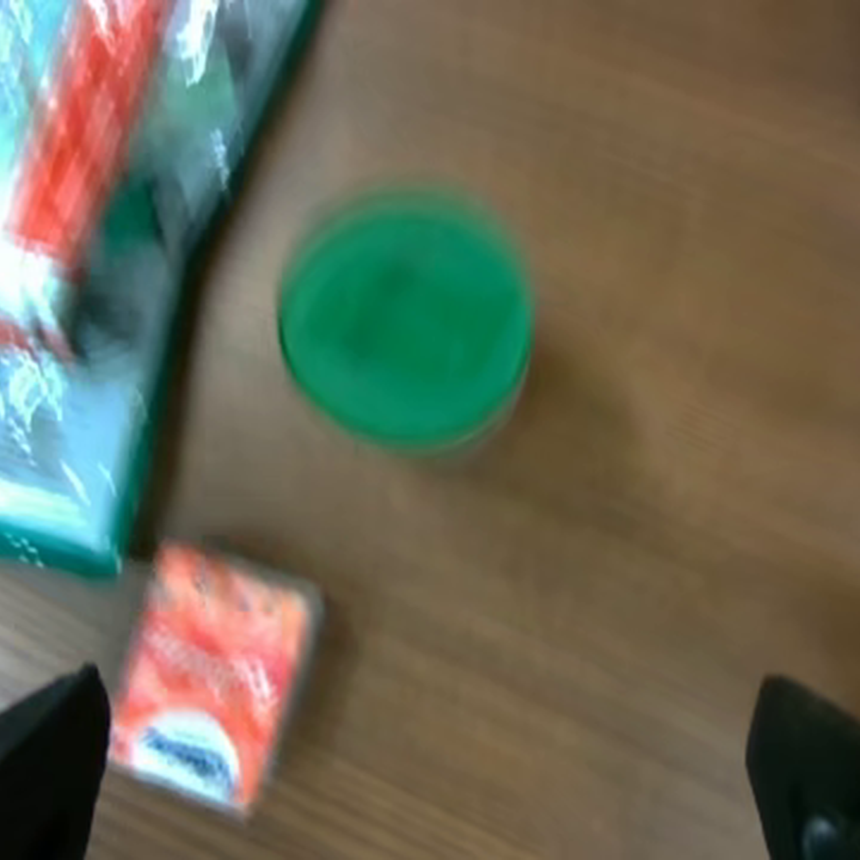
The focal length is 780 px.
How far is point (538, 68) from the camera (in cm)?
28.3
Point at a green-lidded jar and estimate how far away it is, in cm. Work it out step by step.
Pixel: (404, 316)
Opposite edges: (278, 318), (533, 318)
Size in pixels = 533 - 278 = 255 px
Actual size ~ 6.4 cm
Distance from the camera = focal length * actual size / size in pixels = 780 * 6.4 / 255 = 19.6 cm
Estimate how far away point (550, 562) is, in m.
0.270
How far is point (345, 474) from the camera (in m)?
0.278
